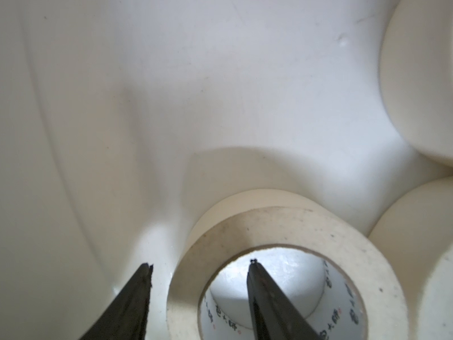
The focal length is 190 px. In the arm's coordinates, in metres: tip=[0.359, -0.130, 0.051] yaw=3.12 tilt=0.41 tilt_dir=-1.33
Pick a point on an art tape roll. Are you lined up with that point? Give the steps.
Art tape roll: pixel (360, 308)
Where the gripper would land: (203, 274)
Offset right in the image ≈ 0.075 m
Offset up in the image ≈ -0.012 m
Image right, in the arm's axes = (cos(yaw), sin(yaw)) = (cos(3.12), sin(3.12)) = (-1.000, 0.022)
Image up, in the arm's axes = (-sin(yaw), cos(yaw)) = (-0.022, -1.000)
Move = offset right × image right + offset up × image up = 0.075 × (-1.000, 0.022) + (-0.012) × (-0.022, -1.000) = (-0.075, 0.014) m
Target = tip + move = (0.359, -0.130) + (-0.075, 0.014) = (0.284, -0.116) m
Length of the move = √((-0.075)² + 0.014²) = 0.076 m
Lined up (within 0.02 m)? 0.076 ≥ 0.02, so no
